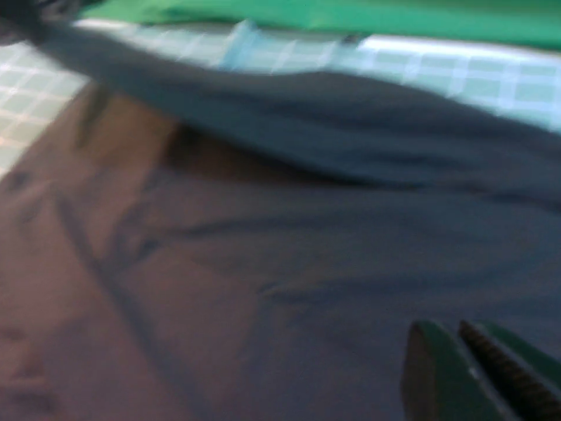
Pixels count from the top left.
From the lens, the spot at (121, 267) is about 44.7 centimeters away.
The spot at (526, 132) and the spot at (499, 62) sit about 12.3 centimeters from each other.
From the lens, the spot at (172, 23) is about 70.3 centimeters away.
The spot at (121, 267) and the spot at (550, 190) are 35.8 centimeters apart.
The real-world distance between the spot at (91, 282) and the spot at (172, 23) is approximately 40.7 centimeters.
The spot at (550, 190) has a depth from the camera of 43.8 centimeters.
From the camera's viewpoint, the farther of the spot at (499, 62) and the spot at (526, 132) is the spot at (499, 62).
